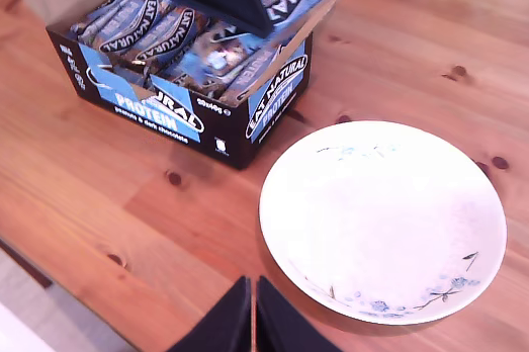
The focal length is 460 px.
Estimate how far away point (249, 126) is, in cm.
41.8
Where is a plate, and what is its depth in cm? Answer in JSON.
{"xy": [383, 222], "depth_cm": 40.5}
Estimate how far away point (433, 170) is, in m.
0.419
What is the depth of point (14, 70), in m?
0.574
